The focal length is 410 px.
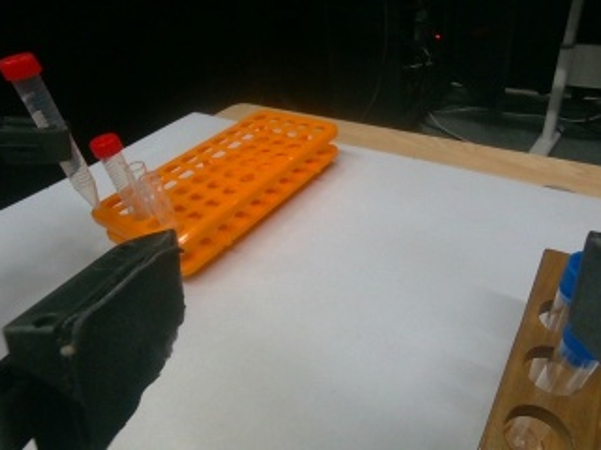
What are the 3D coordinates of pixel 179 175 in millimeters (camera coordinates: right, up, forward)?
(-121, 50, 423)

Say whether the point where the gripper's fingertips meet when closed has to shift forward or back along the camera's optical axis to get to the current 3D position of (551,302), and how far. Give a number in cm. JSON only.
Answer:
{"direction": "forward", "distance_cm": 7.0}

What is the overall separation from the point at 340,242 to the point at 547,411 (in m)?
0.240

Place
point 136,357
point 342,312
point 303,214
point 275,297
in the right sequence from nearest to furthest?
1. point 136,357
2. point 342,312
3. point 275,297
4. point 303,214

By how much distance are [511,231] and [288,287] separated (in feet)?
0.654

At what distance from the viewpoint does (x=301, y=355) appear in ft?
0.932

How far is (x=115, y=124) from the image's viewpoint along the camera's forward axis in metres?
1.206

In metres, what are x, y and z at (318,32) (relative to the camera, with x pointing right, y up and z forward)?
(0.073, 0.760, 1.604)

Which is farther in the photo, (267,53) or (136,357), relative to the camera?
(267,53)

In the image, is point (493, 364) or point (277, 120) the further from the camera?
point (277, 120)

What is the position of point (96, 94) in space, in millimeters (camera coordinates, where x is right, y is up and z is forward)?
(-543, 351, 1136)

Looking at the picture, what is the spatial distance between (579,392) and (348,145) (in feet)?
1.456

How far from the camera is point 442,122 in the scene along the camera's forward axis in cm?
186.7

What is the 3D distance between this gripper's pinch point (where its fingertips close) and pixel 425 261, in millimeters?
239

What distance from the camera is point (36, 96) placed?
11.31 inches

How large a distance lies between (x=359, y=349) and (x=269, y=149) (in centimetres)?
24.2

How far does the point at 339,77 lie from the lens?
1671 mm

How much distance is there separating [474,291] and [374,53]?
4.639 ft

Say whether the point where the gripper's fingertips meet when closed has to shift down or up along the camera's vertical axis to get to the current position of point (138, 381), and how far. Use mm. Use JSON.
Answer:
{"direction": "down", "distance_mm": 21}

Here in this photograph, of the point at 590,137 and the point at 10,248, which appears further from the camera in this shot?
the point at 590,137

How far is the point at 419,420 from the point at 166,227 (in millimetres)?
240

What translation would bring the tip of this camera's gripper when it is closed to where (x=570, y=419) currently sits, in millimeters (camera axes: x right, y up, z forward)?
(80, -64, 29)

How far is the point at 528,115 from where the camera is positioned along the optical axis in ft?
5.859

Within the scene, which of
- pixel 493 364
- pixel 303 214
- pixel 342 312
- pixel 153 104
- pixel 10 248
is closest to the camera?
pixel 493 364

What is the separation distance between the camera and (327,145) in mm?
452

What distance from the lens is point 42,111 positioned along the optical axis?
0.961 feet

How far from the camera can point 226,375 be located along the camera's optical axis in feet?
0.925
